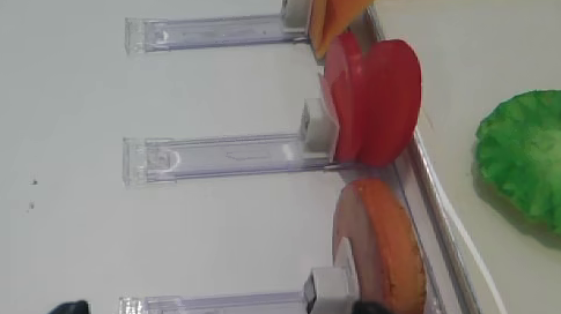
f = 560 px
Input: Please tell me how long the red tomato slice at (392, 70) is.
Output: 0.077 metres
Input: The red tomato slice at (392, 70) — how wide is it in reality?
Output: 0.031 metres
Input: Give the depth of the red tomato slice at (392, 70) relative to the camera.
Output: 0.349 metres
